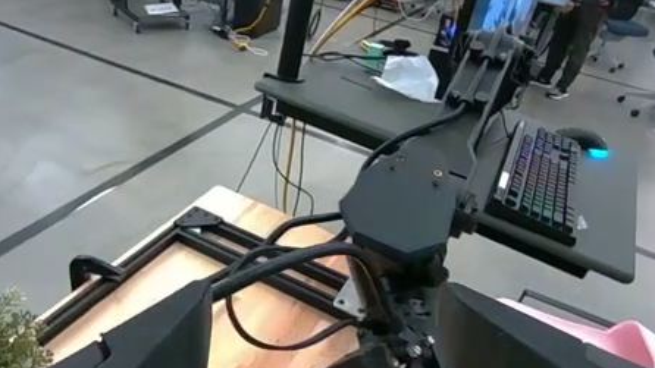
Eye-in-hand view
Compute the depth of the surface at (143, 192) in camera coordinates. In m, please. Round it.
I'd estimate 2.3 meters.
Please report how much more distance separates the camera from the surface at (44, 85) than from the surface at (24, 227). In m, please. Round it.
Estimated 1.2 meters.
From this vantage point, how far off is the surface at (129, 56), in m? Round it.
I'd estimate 3.7 meters.
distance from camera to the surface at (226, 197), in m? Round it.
Roughly 0.9 meters.
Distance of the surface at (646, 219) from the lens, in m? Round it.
2.9 meters or so.
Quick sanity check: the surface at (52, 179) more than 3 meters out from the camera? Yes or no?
No.
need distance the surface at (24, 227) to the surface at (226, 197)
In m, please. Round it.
Around 1.6 meters.
